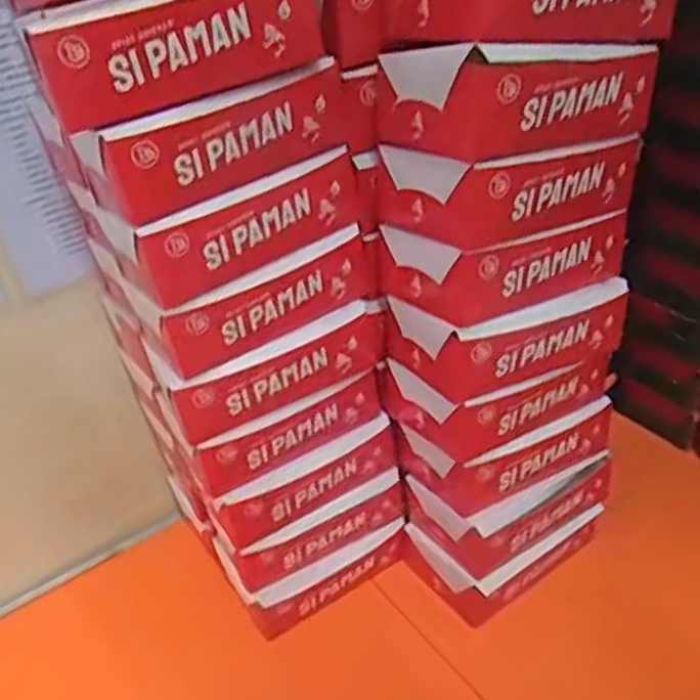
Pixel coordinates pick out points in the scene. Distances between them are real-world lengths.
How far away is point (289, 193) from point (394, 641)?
0.46m

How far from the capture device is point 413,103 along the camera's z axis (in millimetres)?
500

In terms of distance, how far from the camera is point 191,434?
0.58m

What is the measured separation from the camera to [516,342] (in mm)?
571

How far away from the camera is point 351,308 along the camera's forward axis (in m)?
0.61

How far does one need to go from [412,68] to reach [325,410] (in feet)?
0.98

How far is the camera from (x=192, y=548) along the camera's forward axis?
809mm

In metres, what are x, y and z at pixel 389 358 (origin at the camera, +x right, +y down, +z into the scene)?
(0.036, 0.008, 0.654)

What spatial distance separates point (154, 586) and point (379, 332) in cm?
39.3

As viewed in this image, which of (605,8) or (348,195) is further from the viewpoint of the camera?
(348,195)

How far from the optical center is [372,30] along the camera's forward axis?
516mm

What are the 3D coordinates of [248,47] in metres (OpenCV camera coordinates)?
(-0.065, -0.193, 0.459)

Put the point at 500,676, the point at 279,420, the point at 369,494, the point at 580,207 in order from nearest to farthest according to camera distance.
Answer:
1. the point at 580,207
2. the point at 279,420
3. the point at 369,494
4. the point at 500,676

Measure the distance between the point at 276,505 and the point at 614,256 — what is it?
368mm

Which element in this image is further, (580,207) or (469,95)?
(580,207)

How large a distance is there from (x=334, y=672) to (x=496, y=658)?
0.721 ft

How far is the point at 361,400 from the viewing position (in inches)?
26.40

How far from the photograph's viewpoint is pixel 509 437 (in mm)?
628

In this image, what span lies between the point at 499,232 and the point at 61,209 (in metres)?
0.41

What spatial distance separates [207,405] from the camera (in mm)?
571

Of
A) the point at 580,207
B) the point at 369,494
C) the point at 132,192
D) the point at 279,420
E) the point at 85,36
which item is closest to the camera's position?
the point at 85,36

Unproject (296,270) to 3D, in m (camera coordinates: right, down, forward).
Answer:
(-0.042, -0.062, 0.562)

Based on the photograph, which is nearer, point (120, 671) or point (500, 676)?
point (120, 671)
